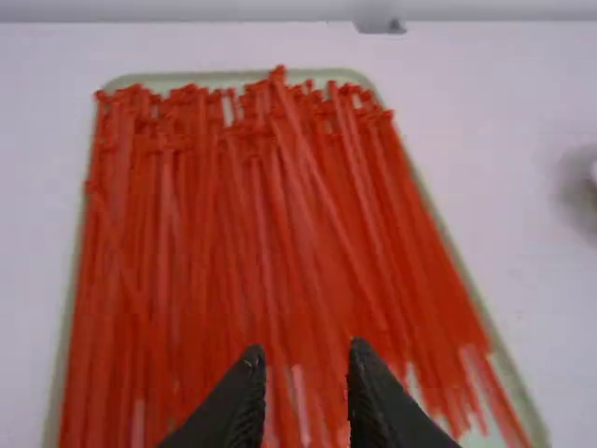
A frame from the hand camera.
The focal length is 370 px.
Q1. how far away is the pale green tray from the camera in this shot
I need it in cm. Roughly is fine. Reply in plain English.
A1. Estimated at 22 cm.

